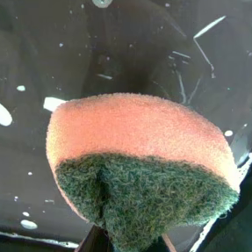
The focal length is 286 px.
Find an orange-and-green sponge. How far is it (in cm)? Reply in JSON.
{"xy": [141, 155], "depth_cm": 6.5}
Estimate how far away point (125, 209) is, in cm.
7.2
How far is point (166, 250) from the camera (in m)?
0.067
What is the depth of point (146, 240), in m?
0.070
